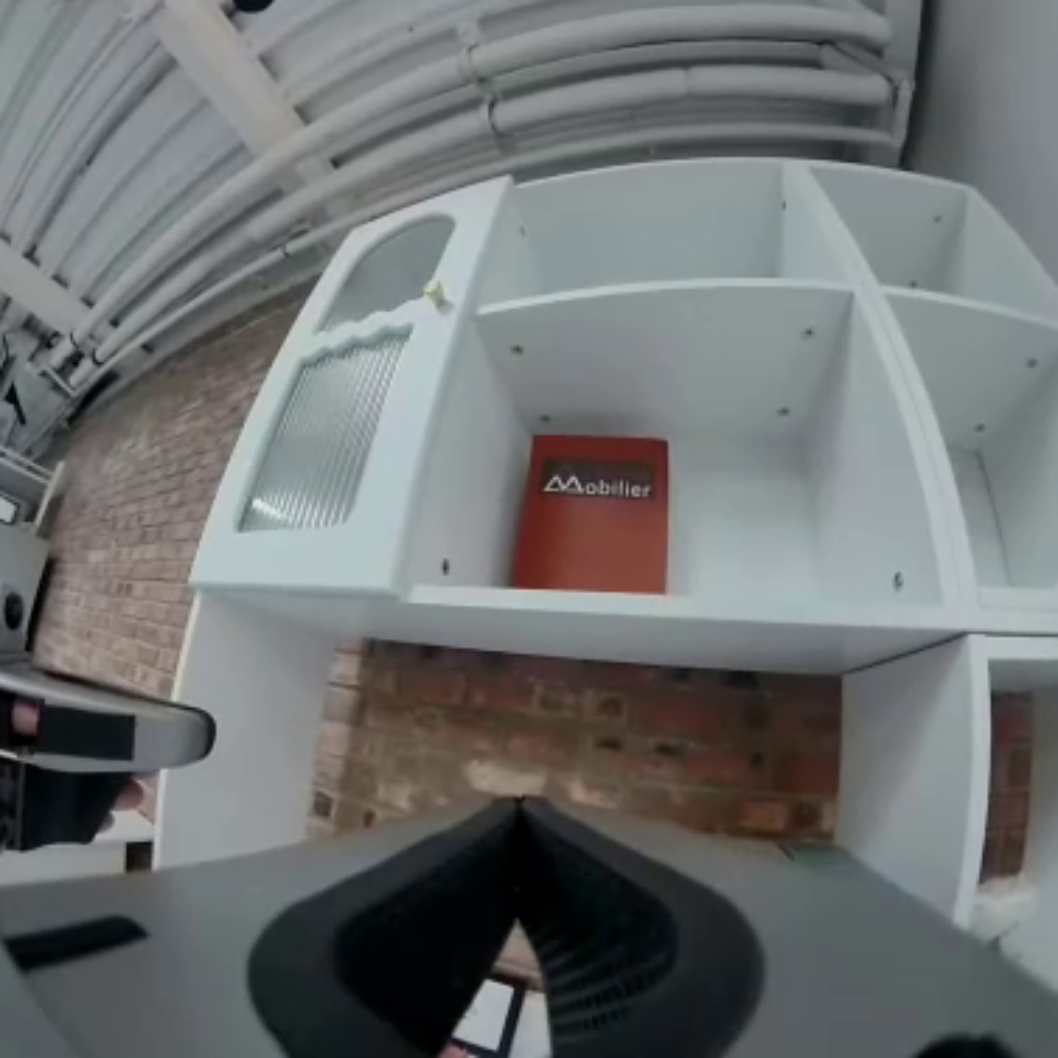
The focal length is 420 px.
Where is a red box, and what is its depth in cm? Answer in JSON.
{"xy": [596, 512], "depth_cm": 48.4}
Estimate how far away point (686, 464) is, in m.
0.545
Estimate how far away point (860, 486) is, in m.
0.337
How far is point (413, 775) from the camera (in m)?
0.610
